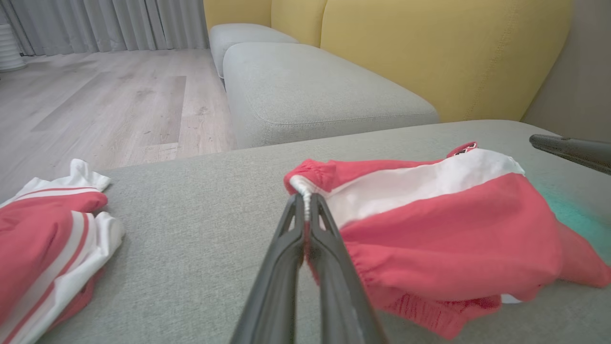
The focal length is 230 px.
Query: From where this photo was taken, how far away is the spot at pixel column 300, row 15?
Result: 165.0 cm
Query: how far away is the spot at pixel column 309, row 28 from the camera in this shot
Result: 153.0 cm
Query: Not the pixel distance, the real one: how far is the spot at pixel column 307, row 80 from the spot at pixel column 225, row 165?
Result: 49.9 cm
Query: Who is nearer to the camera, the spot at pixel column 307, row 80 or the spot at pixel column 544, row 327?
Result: The spot at pixel column 544, row 327
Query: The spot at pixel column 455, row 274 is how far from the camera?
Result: 10.9 cm
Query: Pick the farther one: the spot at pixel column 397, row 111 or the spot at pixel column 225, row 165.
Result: The spot at pixel column 397, row 111
